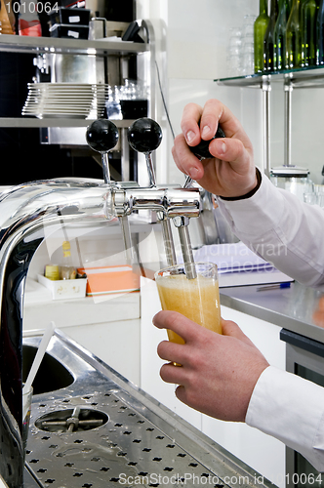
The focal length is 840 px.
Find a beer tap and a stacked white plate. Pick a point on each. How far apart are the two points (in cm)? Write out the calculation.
Beer tap: at (147, 143), depth ≈ 95.5 cm
Stacked white plate: at (65, 100), depth ≈ 286.8 cm
Offset in the image plane ≈ 49.2 cm
Depth offset = 286.8 - 95.5 = 191.3 cm
Distance = √(offset in the image plane² + depth offset²) = √(49.2² + 191.3²) = 197.5 cm
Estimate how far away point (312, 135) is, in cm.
307.7
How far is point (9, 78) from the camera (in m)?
3.077
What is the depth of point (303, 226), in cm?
178.5
